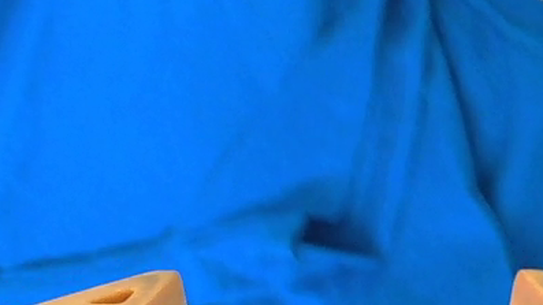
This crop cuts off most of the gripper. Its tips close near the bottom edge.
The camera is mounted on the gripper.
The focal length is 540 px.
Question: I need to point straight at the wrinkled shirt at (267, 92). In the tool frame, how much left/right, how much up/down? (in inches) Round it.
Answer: The gripper should go 2 in to the left and 2 in down.

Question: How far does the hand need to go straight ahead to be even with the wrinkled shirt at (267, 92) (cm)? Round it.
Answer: The wrinkled shirt at (267, 92): 20 cm.

